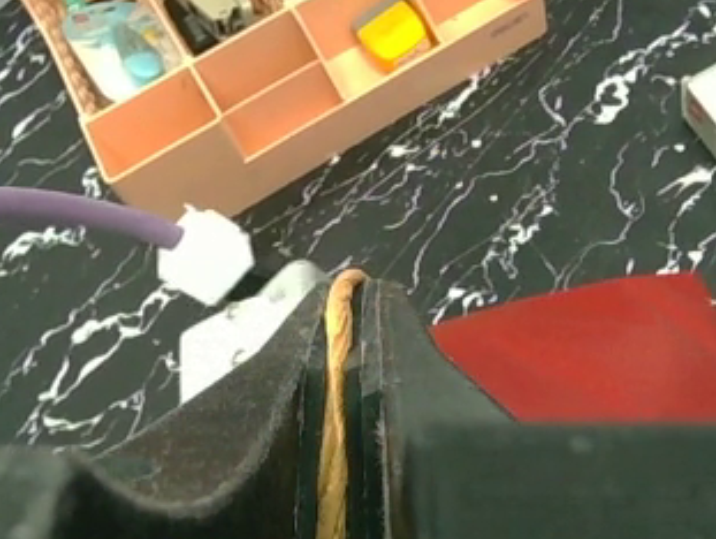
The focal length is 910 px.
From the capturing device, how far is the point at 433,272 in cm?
57.8

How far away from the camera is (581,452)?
3.5 centimetres

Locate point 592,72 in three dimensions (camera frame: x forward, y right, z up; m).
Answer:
(0.626, 0.166, 0.139)

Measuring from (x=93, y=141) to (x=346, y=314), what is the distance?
498 millimetres

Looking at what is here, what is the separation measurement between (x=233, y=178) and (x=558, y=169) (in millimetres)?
218

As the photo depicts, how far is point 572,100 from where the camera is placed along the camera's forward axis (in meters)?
0.617

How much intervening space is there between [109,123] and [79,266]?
11.5 cm

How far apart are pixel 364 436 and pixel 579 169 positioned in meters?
0.512

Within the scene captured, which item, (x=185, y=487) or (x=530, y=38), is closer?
(x=185, y=487)

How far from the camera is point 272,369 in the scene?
10.8cm

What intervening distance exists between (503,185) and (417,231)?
6.5cm

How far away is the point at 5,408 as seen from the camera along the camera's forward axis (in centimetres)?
61.4

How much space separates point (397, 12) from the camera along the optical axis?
24.86 inches

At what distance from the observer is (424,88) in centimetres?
64.1

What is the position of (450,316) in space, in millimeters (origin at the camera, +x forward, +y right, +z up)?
(559, 57, -28)

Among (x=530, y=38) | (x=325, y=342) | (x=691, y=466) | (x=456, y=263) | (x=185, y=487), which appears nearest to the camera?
(x=691, y=466)

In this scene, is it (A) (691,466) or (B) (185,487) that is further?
(B) (185,487)

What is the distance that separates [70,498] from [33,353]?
628 millimetres

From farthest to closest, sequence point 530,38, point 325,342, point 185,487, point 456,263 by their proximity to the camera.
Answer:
point 530,38 → point 456,263 → point 325,342 → point 185,487

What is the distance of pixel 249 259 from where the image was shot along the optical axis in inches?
9.33

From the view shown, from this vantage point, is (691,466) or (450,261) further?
(450,261)

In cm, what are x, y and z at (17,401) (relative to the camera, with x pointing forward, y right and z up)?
(61.5, -22.4, -8.6)

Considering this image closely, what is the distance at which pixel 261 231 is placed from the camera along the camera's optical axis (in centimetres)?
63.2
